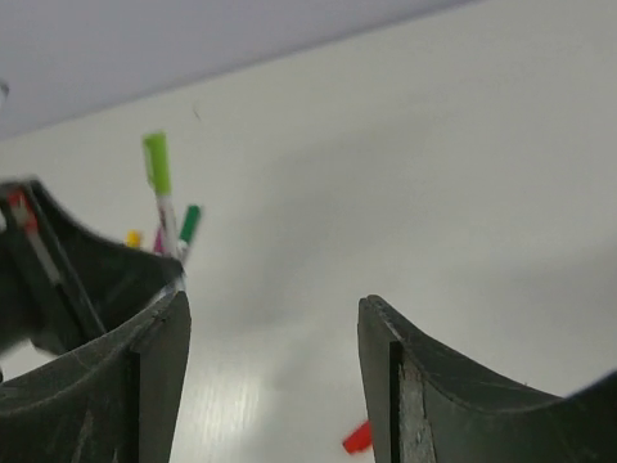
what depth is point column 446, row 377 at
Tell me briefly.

Looks like 8.3cm.

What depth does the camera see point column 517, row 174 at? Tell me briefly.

41.3cm from the camera.

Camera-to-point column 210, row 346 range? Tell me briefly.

About 42.4cm.

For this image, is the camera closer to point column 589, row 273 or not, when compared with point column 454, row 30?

yes

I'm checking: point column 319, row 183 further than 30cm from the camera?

yes

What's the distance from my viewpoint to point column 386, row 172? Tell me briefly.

Estimated at 46.0cm.

